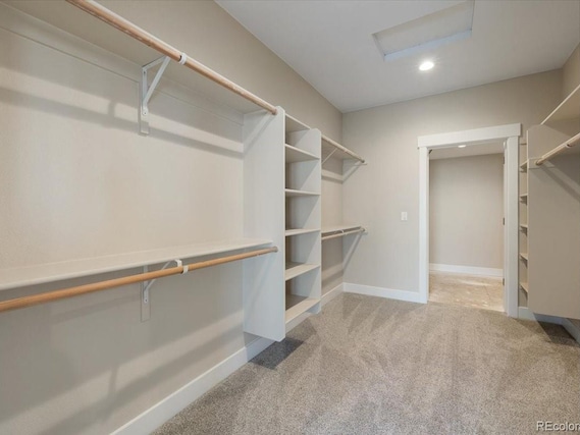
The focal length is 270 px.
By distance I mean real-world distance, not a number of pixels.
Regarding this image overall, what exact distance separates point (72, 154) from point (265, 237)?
120 centimetres

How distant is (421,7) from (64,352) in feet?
9.61

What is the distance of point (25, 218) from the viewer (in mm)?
1005

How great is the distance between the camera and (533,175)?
103 inches

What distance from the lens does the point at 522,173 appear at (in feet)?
9.95

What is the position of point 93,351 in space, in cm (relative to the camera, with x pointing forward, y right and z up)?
(119, -89, -61)

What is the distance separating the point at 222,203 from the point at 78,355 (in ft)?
3.66

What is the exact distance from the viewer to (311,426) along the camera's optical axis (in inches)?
59.7

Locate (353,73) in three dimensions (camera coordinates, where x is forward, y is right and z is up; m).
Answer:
(2.92, 0.66, 1.52)

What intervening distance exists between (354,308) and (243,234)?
78.0 inches

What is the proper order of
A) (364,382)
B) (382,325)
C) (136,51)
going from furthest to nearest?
(382,325), (364,382), (136,51)

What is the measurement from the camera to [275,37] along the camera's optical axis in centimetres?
228

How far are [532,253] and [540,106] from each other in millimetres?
1599

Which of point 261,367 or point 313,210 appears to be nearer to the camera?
point 261,367

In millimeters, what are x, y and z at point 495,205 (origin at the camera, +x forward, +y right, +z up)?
(5184, 3746, 224)

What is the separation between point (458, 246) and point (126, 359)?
5848 millimetres

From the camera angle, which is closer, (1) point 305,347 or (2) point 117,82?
(2) point 117,82

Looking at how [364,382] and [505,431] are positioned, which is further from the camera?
[364,382]

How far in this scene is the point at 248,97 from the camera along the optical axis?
1.66 meters

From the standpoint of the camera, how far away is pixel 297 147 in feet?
8.24

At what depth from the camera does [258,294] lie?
6.68 ft

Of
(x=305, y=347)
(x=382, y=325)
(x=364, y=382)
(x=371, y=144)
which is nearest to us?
(x=364, y=382)

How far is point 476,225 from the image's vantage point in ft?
17.5
